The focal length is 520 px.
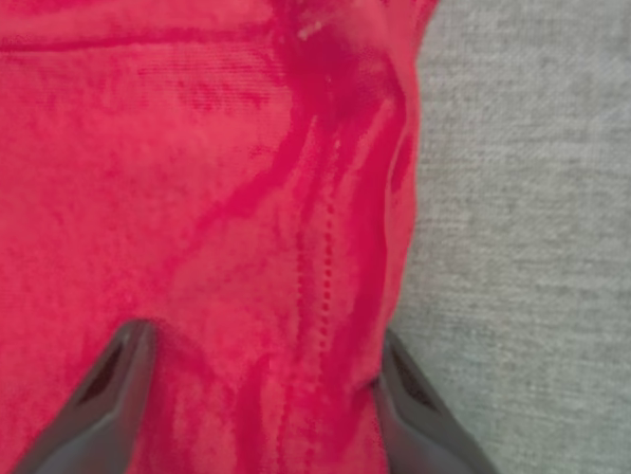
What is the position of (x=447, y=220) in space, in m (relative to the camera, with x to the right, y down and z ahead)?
(0.023, -0.003, 0.097)

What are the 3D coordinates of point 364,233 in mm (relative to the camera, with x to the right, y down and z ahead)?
(8, -1, 93)

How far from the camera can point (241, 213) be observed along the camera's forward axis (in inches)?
3.82

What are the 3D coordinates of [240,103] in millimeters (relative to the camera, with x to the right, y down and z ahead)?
(-14, -25, 98)

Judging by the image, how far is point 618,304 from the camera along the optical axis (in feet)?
0.307

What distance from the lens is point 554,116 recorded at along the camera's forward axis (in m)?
0.096

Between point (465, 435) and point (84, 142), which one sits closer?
point (465, 435)

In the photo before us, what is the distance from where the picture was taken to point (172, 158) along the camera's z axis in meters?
0.099

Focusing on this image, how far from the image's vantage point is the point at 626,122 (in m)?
0.094

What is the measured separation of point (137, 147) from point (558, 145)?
0.247 ft

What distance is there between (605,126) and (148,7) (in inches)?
3.29

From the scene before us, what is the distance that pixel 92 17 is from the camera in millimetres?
101

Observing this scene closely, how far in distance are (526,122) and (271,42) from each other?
0.152ft

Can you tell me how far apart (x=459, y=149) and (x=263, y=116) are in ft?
0.115

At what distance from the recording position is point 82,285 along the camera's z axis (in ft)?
0.335

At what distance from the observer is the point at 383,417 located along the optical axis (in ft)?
0.284

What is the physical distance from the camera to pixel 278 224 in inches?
3.76

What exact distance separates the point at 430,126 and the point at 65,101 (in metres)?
0.072
